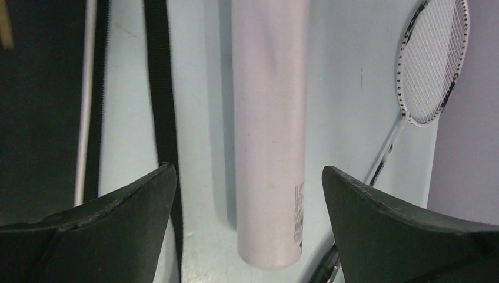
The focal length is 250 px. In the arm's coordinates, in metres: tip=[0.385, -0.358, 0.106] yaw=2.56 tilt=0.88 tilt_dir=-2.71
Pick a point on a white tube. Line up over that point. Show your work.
White tube: at (269, 22)
Spot straight below the gripper: (192, 147)
Error right in the image: about 0.043 m
Error up in the image: about 0.098 m
Image right, in the arm's axes = (cos(yaw), sin(yaw)) = (cos(2.56), sin(2.56)) = (-0.836, 0.549)
Image up, in the arm's axes = (-sin(yaw), cos(yaw)) = (-0.549, -0.836)
Move = error right * image right + error up * image up = 0.043 * (-0.836, 0.549) + 0.098 * (-0.549, -0.836) = (-0.090, -0.058) m
Goal = tip + move = (0.385, -0.358) + (-0.090, -0.058) = (0.295, -0.416) m
Length of the move = sqrt((-0.090)^2 + (-0.058)^2) = 0.107 m
Already lined up (within 0.02 m)? 0.107 >= 0.02, so no
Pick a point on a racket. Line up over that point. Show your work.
Racket: at (432, 50)
Spot straight below the gripper: (192, 147)
Error right in the image: about 0.416 m
Error up in the image: about 0.121 m
Image right, in the arm's axes = (cos(yaw), sin(yaw)) = (cos(2.56), sin(2.56)) = (-0.836, 0.549)
Image up, in the arm's axes = (-sin(yaw), cos(yaw)) = (-0.549, -0.836)
Move = error right * image right + error up * image up = 0.416 * (-0.836, 0.549) + 0.121 * (-0.549, -0.836) = (-0.414, 0.127) m
Goal = tip + move = (0.385, -0.358) + (-0.414, 0.127) = (-0.029, -0.231) m
Length of the move = sqrt((-0.414)^2 + 0.127^2) = 0.433 m
Already lined up (within 0.02 m)? 0.433 >= 0.02, so no
